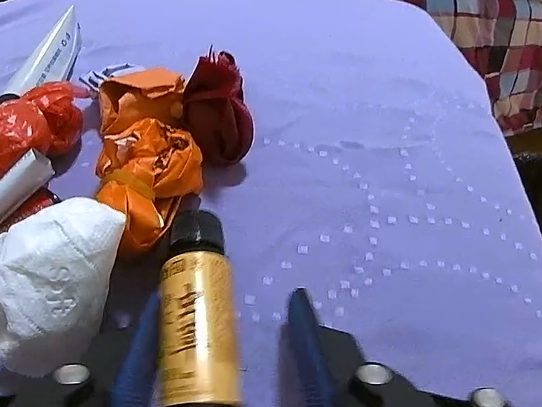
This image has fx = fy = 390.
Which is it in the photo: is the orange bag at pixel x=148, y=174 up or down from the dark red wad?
Down.
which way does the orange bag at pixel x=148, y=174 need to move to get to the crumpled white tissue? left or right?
Left.
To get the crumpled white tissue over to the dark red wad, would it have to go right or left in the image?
Right.
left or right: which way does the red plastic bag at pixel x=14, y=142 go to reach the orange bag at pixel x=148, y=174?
Right.
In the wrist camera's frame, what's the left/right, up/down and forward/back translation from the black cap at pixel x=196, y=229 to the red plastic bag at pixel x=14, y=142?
2.9 inches left, 1.3 inches up, 0.6 inches forward.
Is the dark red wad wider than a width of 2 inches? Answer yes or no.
No.
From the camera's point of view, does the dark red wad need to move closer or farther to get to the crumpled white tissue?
Closer.
